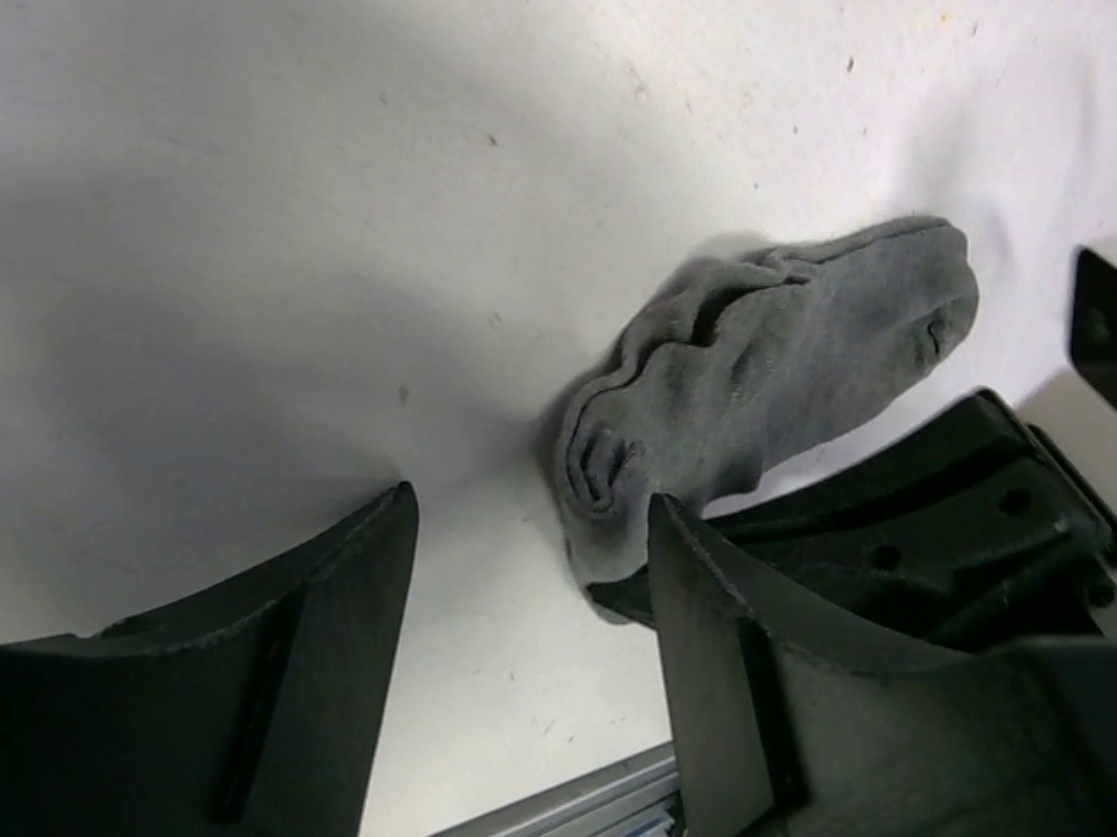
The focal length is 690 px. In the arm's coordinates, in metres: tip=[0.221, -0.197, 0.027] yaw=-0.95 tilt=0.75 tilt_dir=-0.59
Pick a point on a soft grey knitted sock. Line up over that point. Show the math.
Soft grey knitted sock: at (781, 347)
Where the gripper would land: (477, 460)
Error right in the image ≈ 0.098 m
Error up in the image ≈ 0.001 m
Image right, in the arm's axes = (cos(yaw), sin(yaw)) = (cos(-0.95), sin(-0.95)) = (0.582, -0.813)
Image up, in the arm's axes = (-sin(yaw), cos(yaw)) = (0.813, 0.582)
Move = error right × image right + error up × image up = 0.098 × (0.582, -0.813) + 0.001 × (0.813, 0.582) = (0.058, -0.079) m
New position = tip + move = (0.221, -0.197) + (0.058, -0.079) = (0.279, -0.276) m
Distance to move = √(0.058² + (-0.079)²) = 0.098 m
Lined up already (within 0.02 m)? 0.098 ≥ 0.02, so no
